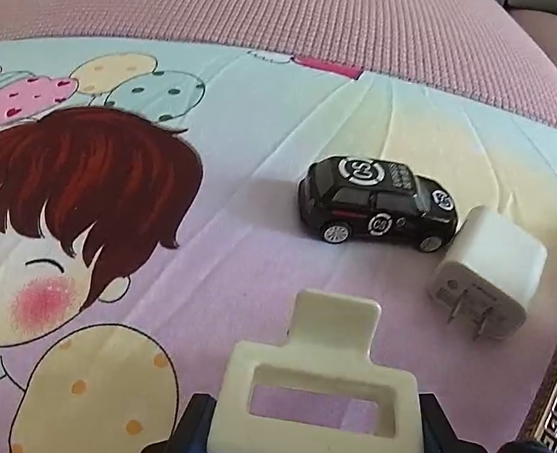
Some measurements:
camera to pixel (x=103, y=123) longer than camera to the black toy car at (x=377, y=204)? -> Yes
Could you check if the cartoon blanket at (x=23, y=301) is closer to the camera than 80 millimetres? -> No
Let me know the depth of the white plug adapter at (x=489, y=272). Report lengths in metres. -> 0.156
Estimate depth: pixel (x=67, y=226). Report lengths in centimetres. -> 17.6
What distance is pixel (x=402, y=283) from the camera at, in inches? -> 6.9
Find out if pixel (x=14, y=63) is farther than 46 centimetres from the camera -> No
